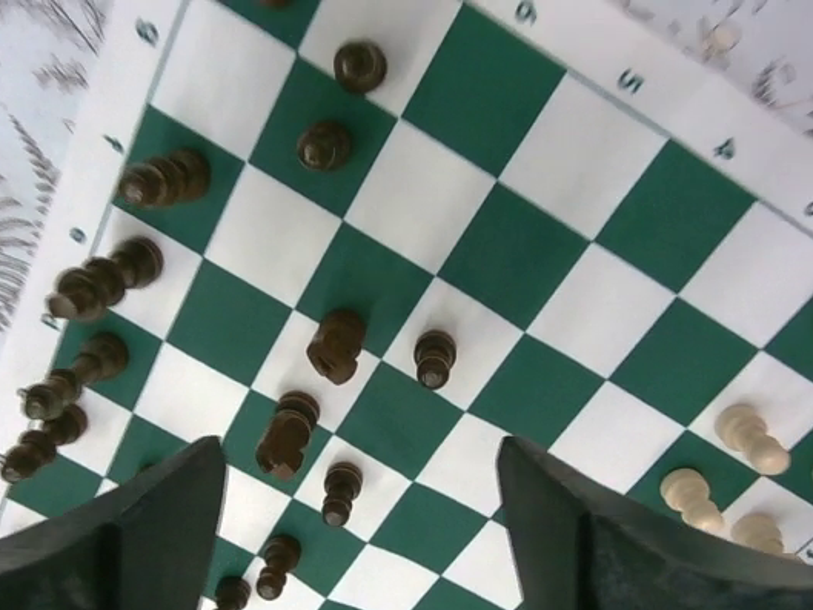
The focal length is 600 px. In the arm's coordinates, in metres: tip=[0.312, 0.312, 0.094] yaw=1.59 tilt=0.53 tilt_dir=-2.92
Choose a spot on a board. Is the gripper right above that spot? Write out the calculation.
Board: at (520, 206)
Where the gripper would land: (384, 354)
Error right in the image: about 0.045 m
Error up in the image: about 0.053 m
Image right, in the arm's axes = (cos(yaw), sin(yaw)) = (cos(1.59), sin(1.59)) = (-0.019, 1.000)
Image up, in the arm's axes = (-sin(yaw), cos(yaw)) = (-1.000, -0.019)
Move = error right * image right + error up * image up = 0.045 * (-0.019, 1.000) + 0.053 * (-1.000, -0.019) = (-0.054, 0.044) m
New position = tip + move = (0.312, 0.312) + (-0.054, 0.044) = (0.258, 0.356) m
Length of the move = sqrt((-0.054)^2 + 0.044^2) = 0.070 m
Lined up (within 0.02 m)? 0.070 >= 0.02, so no
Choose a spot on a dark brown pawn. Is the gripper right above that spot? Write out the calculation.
Dark brown pawn: at (282, 553)
Where the gripper would land: (384, 354)
Error right in the image: about -0.043 m
Error up in the image: about -0.090 m
Image right, in the arm's axes = (cos(yaw), sin(yaw)) = (cos(1.59), sin(1.59)) = (-0.019, 1.000)
Image up, in the arm's axes = (-sin(yaw), cos(yaw)) = (-1.000, -0.019)
Move = error right * image right + error up * image up = -0.043 * (-0.019, 1.000) + (-0.090) * (-1.000, -0.019) = (0.091, -0.041) m
New position = tip + move = (0.312, 0.312) + (0.091, -0.041) = (0.403, 0.271) m
Length of the move = sqrt(0.091^2 + (-0.041)^2) = 0.100 m
Lined up (within 0.02 m)? 0.100 >= 0.02, so no
